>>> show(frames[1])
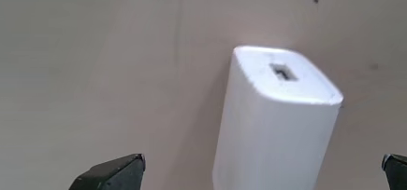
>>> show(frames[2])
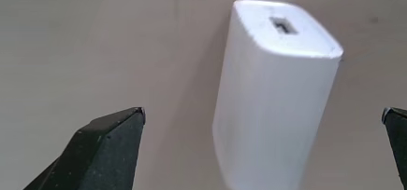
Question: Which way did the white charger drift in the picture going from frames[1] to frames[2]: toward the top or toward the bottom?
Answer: toward the top

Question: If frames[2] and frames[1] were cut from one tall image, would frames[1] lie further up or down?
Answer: up

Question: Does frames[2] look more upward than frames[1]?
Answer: no

